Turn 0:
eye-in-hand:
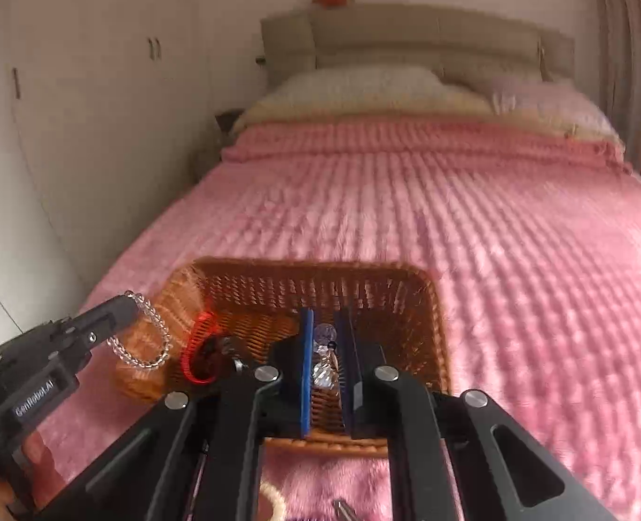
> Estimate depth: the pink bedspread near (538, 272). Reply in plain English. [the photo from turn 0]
Estimated at 324 mm.
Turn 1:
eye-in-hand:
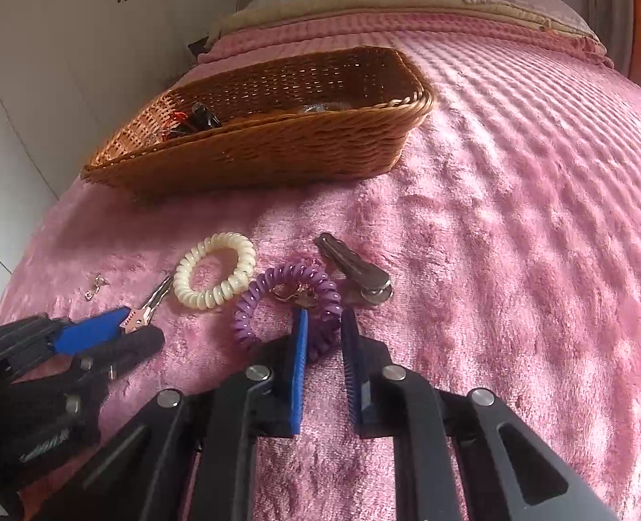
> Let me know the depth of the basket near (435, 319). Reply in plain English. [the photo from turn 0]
About 225 mm from the camera.
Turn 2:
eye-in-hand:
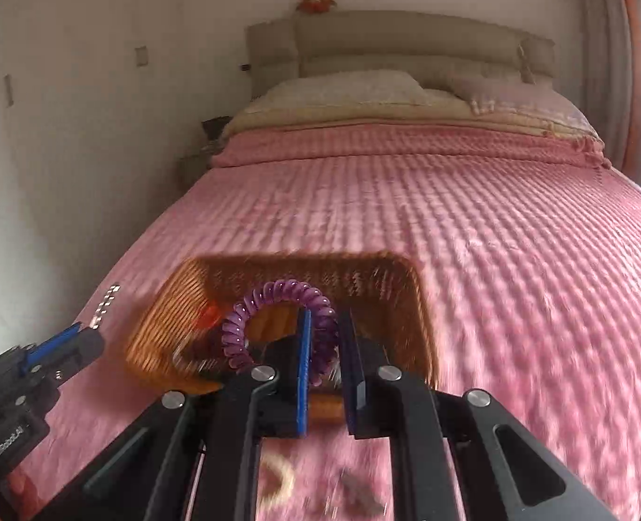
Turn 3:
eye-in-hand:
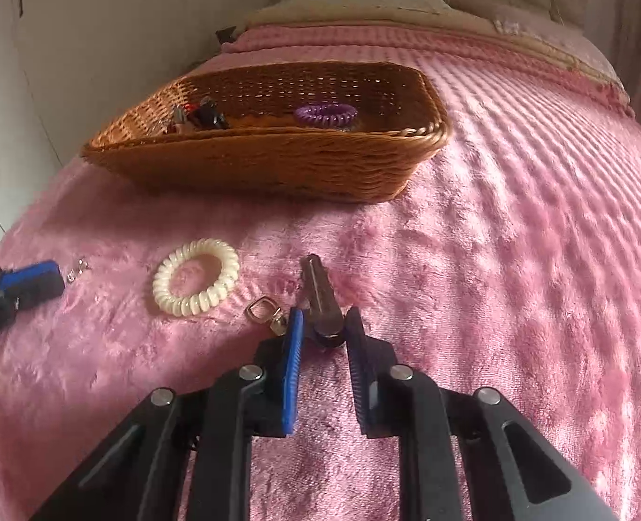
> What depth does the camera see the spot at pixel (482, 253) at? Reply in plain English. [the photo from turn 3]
Roughly 157 mm.
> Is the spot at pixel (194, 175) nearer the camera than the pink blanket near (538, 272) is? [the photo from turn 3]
no
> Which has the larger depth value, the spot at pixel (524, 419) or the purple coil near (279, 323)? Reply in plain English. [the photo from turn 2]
I'd go with the purple coil near (279, 323).
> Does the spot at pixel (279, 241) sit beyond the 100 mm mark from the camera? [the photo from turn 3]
yes
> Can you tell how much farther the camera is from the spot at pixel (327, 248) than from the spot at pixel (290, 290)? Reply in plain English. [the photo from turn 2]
304 mm behind.
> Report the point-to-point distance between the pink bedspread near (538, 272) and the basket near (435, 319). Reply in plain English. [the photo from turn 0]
I get 235 mm.
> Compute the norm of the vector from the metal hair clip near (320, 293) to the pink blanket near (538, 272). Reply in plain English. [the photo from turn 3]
Best guess: 136 mm.
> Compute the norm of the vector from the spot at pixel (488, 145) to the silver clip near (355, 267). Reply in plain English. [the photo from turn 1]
About 167 mm, straight-line.
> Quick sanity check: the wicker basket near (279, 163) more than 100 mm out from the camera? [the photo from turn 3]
yes
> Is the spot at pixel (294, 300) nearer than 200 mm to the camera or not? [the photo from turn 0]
no
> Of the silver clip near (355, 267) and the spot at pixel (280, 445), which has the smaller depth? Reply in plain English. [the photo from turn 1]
The nearer one is the spot at pixel (280, 445).
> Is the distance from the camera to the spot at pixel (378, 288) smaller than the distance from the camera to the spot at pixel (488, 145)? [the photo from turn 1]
yes
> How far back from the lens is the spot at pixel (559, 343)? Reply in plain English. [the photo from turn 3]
Depth: 113 mm.
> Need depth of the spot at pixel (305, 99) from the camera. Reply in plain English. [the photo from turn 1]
Roughly 278 mm.
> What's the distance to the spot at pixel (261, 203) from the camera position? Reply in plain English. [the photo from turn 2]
Depth: 603 mm.
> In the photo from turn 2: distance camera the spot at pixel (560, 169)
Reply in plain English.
The depth is 682 mm.
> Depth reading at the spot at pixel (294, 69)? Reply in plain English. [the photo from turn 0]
The spot at pixel (294, 69) sits about 1329 mm away.
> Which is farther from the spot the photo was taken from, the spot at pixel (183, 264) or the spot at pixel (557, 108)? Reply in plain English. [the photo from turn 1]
The farther one is the spot at pixel (557, 108).
